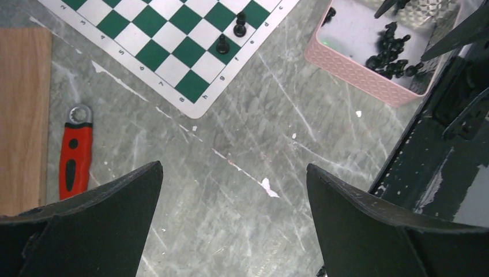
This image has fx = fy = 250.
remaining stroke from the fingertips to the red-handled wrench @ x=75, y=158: 10.1 centimetres
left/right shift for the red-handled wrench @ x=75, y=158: left: 21.3 centimetres
